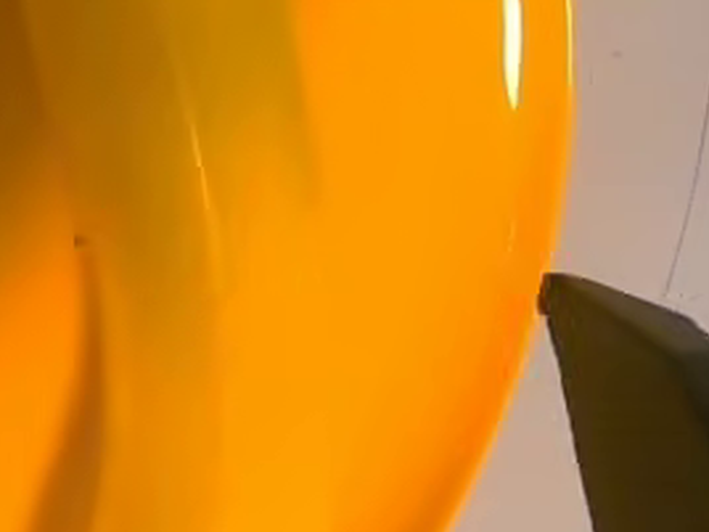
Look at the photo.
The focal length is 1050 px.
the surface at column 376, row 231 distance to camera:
19.5 centimetres.
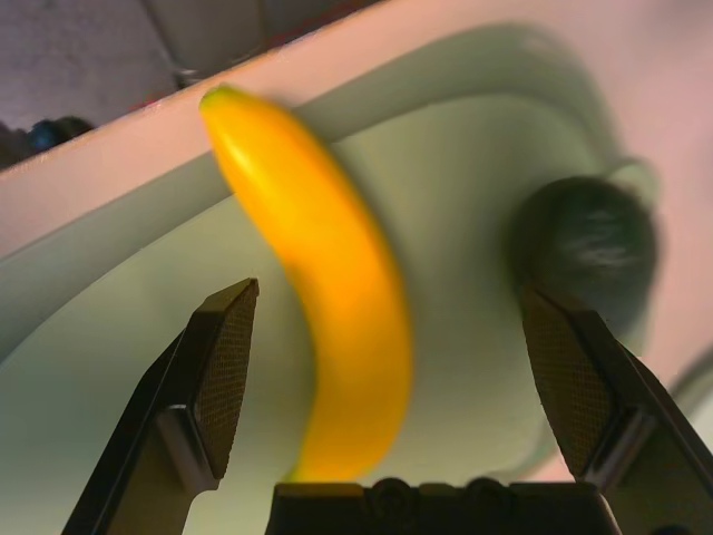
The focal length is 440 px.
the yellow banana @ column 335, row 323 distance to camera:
16.4 centimetres.
